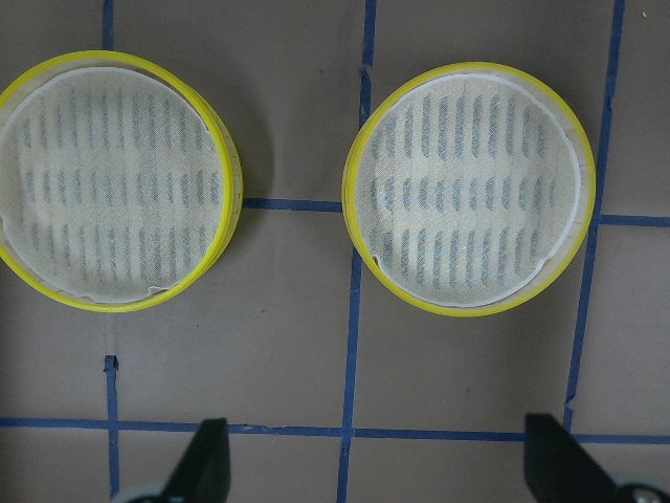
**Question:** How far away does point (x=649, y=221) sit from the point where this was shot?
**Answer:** About 50 centimeters

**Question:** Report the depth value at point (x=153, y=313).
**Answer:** About 49 centimeters

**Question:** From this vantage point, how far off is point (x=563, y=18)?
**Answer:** About 46 centimeters

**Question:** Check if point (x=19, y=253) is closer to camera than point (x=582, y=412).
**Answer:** Yes

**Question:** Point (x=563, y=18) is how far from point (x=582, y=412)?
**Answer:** About 40 centimeters

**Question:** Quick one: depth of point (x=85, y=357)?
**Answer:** About 50 centimeters

